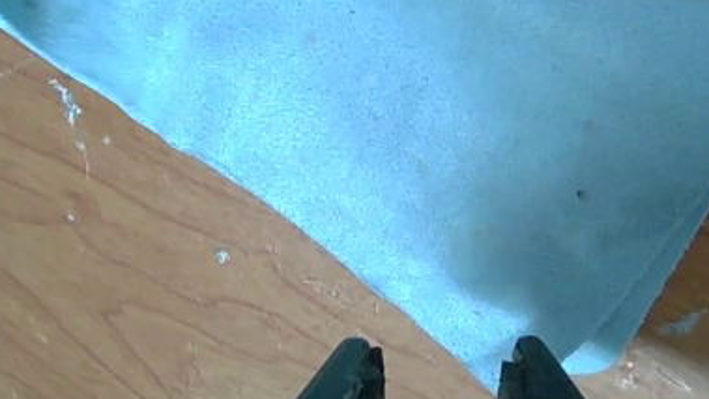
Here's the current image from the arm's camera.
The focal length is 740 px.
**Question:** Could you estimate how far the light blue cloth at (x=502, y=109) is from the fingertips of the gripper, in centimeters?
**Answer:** 4 cm from the fingertips.

